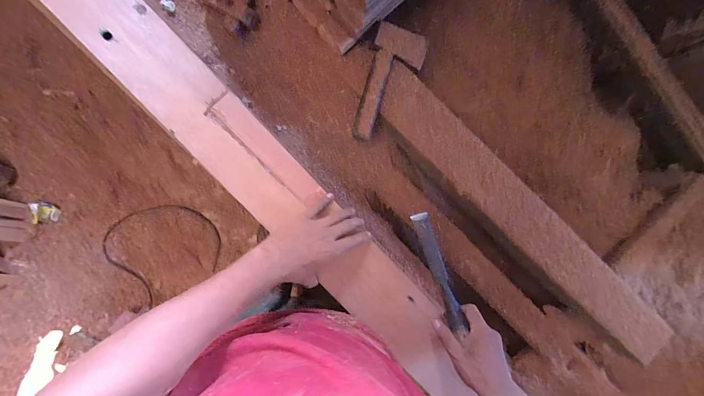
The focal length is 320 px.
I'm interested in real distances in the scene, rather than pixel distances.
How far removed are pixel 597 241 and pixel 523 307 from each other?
1.191ft

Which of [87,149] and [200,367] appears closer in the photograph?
[200,367]

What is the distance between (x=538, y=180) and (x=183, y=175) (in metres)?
1.370

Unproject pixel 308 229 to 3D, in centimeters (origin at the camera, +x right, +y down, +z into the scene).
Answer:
(-6.4, 4.6, 46.4)

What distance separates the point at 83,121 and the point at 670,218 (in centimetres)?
204.1

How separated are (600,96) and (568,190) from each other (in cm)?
29.7

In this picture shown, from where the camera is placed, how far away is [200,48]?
666mm

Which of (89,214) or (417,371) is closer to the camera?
(417,371)

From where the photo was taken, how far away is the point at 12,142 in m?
1.254

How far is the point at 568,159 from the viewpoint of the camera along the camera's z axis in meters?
0.922

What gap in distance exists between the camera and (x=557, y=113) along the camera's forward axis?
0.910m

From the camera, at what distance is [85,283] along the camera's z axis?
4.235 feet

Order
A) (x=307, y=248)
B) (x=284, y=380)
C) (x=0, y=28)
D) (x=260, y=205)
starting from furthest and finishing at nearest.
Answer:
(x=0, y=28) → (x=260, y=205) → (x=307, y=248) → (x=284, y=380)

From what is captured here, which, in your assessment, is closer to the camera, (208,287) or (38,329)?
(208,287)

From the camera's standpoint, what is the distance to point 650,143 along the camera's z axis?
89.1cm

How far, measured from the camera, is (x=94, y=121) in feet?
4.329

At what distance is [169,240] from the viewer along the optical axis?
4.406ft

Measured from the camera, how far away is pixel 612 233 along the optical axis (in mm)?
898

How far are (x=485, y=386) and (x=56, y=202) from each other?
161.1 centimetres

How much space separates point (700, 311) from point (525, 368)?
54.5 centimetres

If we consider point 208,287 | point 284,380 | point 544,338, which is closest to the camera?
point 284,380

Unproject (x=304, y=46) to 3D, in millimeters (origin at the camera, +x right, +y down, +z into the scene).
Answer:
(-101, -321, 672)

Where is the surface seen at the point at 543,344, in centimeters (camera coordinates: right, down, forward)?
(46.7, 35.7, 77.4)
